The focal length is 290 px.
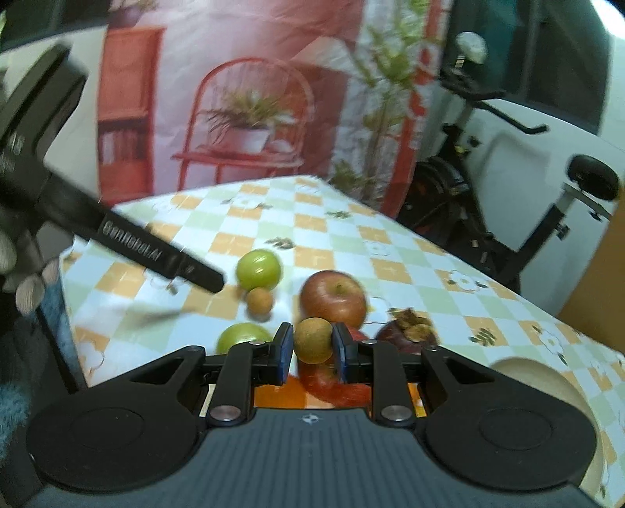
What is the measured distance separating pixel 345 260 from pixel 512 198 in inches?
44.25

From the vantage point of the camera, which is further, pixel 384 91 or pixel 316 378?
pixel 384 91

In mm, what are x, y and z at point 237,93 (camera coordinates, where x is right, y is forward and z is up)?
(-223, 790, 513)

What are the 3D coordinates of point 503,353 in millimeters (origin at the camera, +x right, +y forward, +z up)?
(230, 276, -113)

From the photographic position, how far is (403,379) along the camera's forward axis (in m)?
0.071

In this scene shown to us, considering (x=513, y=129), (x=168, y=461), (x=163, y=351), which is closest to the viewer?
(x=168, y=461)

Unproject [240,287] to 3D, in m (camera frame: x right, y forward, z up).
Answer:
(-0.073, 0.302, -0.031)

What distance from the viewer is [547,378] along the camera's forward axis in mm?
222

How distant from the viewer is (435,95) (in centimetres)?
126.4

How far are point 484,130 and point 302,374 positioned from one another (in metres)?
1.481

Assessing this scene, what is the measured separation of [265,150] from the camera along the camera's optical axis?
0.929 meters

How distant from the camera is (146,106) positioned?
2.293ft

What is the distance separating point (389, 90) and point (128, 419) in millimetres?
1157

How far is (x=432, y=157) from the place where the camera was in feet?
3.828

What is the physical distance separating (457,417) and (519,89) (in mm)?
1664

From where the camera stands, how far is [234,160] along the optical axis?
912mm

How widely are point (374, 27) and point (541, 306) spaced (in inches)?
50.30

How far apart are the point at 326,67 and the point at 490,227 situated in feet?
3.286

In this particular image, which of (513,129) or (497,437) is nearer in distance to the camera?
(497,437)

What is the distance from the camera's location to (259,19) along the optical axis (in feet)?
2.181

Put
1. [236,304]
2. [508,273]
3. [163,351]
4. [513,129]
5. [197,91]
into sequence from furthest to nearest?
1. [513,129]
2. [508,273]
3. [197,91]
4. [236,304]
5. [163,351]

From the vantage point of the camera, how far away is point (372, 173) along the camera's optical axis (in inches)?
43.69

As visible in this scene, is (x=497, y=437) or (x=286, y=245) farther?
(x=286, y=245)
